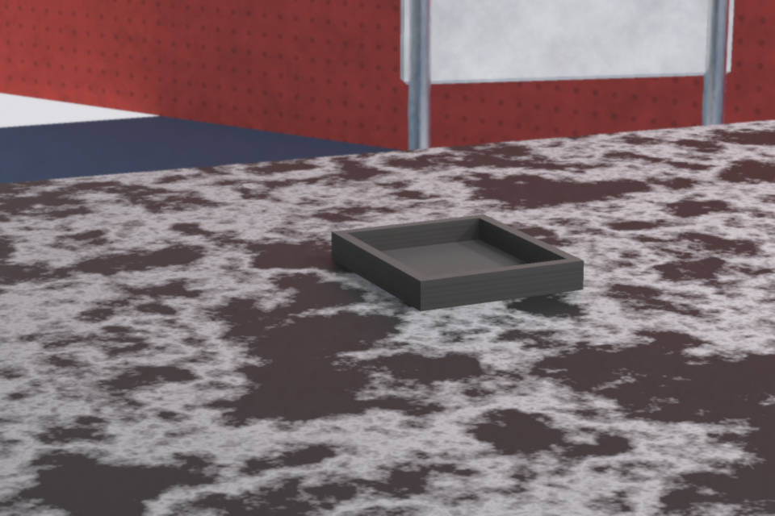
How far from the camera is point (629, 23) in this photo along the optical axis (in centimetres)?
246.1

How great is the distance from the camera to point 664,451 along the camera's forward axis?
2.423ft

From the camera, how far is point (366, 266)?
0.963 meters

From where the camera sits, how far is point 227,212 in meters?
1.096

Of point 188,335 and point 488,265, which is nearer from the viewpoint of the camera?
point 188,335

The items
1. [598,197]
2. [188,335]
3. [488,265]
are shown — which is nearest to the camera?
[188,335]

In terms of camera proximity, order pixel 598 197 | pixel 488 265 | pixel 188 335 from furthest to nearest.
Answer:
pixel 598 197, pixel 488 265, pixel 188 335

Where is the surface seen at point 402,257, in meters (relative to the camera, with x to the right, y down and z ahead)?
(0.007, 0.000, 0.993)

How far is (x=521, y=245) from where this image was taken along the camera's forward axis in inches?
38.86

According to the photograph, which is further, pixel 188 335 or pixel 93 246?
pixel 93 246

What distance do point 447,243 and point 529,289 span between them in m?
0.094

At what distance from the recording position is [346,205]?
1112mm

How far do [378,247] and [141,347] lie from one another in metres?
0.183

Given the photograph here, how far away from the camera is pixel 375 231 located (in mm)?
1002

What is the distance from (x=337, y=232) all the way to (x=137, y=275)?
0.102 metres

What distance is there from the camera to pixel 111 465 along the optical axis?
0.722 meters

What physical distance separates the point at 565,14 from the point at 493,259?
1.491 m

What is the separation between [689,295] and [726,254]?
81mm

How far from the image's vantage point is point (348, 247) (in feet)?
3.215

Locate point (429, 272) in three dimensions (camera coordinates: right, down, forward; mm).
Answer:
(20, 7, 966)

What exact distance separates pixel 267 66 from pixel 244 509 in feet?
15.115

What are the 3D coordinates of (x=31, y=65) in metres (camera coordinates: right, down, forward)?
(-1.025, -0.555, 5.723)
